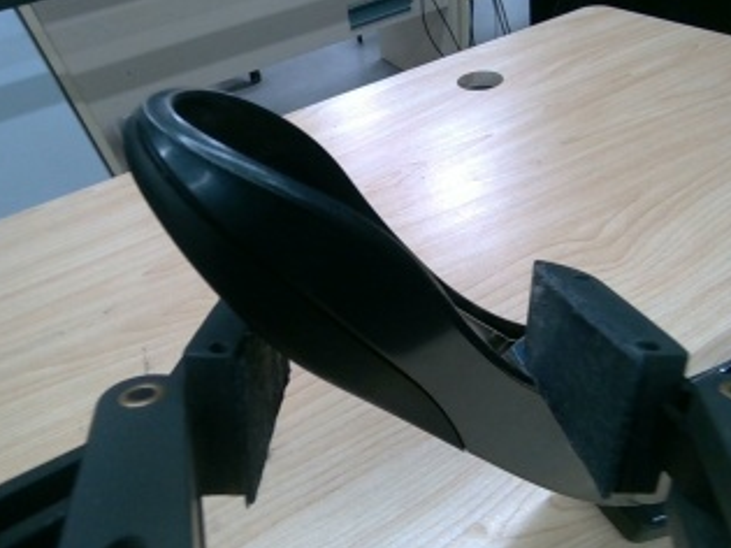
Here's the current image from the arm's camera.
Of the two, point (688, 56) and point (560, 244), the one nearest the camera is point (560, 244).
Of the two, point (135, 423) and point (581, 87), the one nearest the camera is point (135, 423).
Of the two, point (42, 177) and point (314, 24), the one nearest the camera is point (42, 177).
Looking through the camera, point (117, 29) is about 1234 mm away.
